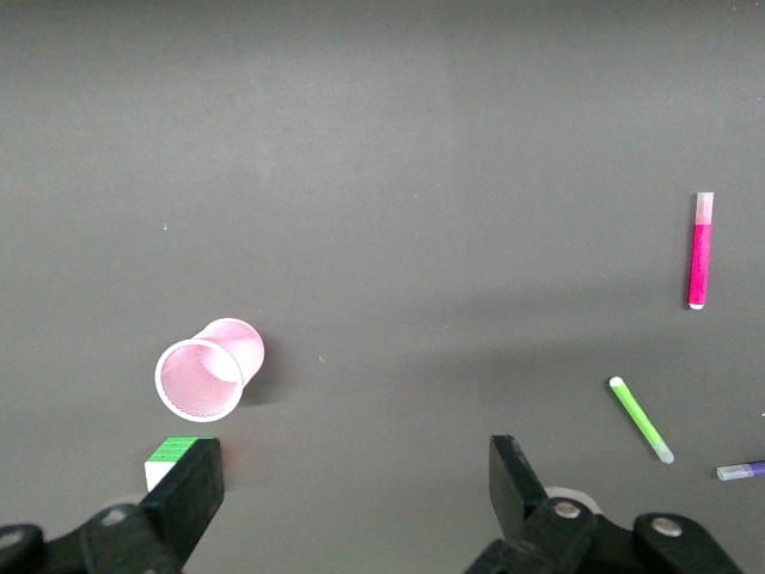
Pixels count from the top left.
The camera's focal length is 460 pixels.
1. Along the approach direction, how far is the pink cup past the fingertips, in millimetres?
Around 389 millimetres
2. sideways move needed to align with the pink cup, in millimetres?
Left: 204 millimetres
